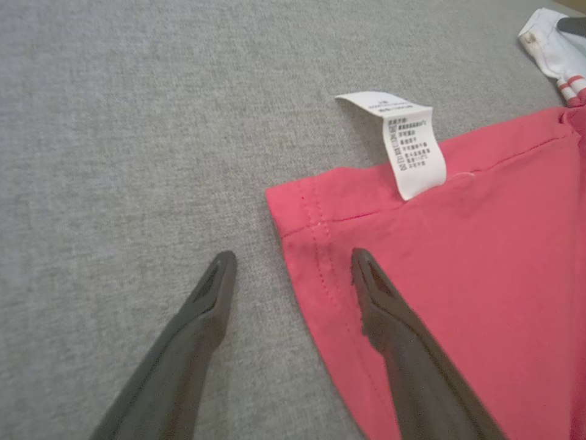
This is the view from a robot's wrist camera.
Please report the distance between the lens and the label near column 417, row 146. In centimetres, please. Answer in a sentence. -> The depth of the label near column 417, row 146 is 12.1 cm.
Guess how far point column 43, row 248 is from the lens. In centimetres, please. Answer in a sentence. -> Seen from the camera, point column 43, row 248 lies at a depth of 8.4 cm.
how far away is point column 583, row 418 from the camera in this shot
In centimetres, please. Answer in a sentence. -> The image puts point column 583, row 418 at a depth of 11.5 cm.
